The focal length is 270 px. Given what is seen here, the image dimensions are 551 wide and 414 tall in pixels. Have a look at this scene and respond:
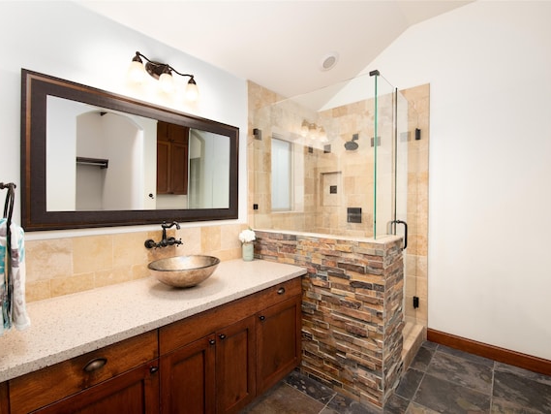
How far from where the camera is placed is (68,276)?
1437mm

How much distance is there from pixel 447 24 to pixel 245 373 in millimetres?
3277

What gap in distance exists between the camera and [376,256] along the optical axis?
1.74 metres

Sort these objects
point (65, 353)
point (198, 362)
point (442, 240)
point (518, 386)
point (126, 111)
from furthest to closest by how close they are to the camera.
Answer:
point (442, 240) > point (518, 386) > point (126, 111) > point (198, 362) > point (65, 353)

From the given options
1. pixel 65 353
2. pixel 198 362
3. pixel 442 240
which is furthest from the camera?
pixel 442 240

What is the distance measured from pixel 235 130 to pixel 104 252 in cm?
140

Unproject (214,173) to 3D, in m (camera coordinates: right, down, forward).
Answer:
(-0.51, -0.28, 2.22)

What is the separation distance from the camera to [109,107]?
1584 mm

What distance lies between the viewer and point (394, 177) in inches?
86.4

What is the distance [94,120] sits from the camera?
1.53 metres

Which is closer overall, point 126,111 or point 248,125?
point 126,111

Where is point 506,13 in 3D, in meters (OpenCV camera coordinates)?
(1.85, -1.55, 2.21)

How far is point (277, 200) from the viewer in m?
2.76

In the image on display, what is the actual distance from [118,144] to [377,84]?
72.2 inches

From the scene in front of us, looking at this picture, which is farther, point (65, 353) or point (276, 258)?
point (276, 258)

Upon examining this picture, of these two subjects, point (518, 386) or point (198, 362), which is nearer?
point (198, 362)

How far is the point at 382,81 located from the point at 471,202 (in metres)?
1.31

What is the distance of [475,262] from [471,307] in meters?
0.41

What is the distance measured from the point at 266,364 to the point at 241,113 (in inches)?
79.2

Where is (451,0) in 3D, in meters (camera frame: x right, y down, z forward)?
(1.49, -1.75, 2.32)

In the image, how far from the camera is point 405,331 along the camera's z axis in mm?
2441

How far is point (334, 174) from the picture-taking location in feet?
9.70

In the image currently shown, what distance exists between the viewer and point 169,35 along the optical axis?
183 cm
